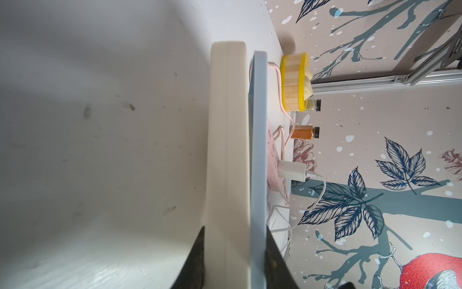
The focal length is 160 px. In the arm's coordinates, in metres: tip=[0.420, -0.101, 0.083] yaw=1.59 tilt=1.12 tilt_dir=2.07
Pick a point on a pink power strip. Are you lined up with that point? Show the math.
Pink power strip: at (275, 180)
Where the gripper would land, going straight down: (153, 208)
Error right in the picture ≈ 0.300 m
Error up in the picture ≈ -0.046 m, after correcting for the viewing angle (in raw pixels, the point is above the landing spot)
Picture right, in the arm's axes = (cos(yaw), sin(yaw)) = (cos(1.59), sin(1.59)) = (-0.019, 1.000)
Picture up, in the arm's axes = (-sin(yaw), cos(yaw)) = (-1.000, -0.019)
Move = error right × picture right + error up × picture up = 0.300 × (-0.019, 1.000) + (-0.046) × (-1.000, -0.019) = (0.040, 0.301) m
Target = tip + move = (0.420, -0.101) + (0.040, 0.301) = (0.460, 0.200) m
Length of the move = √(0.040² + 0.301²) = 0.304 m
Lined up (within 0.02 m)? 0.304 ≥ 0.02, so no
